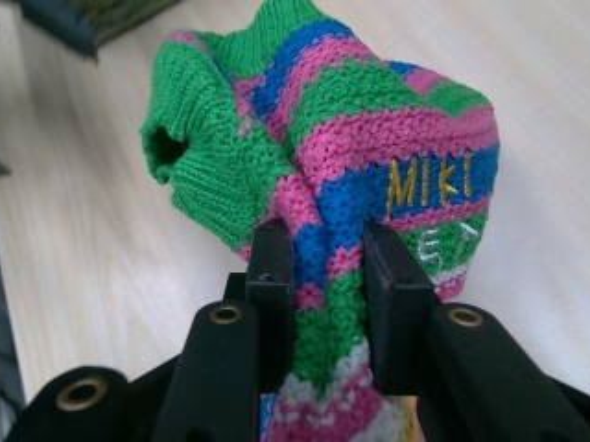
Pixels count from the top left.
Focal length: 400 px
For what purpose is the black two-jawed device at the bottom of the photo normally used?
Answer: Grasping and holding objects
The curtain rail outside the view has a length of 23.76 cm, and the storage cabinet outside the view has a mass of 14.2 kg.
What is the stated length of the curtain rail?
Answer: 23.76 cm
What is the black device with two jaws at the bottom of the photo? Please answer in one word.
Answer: Gripper
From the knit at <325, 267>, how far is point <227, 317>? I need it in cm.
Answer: about 2.9 centimeters
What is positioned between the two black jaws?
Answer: A striped, multicoloured knitted item is between the two black jaws.
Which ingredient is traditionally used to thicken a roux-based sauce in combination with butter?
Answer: Flour
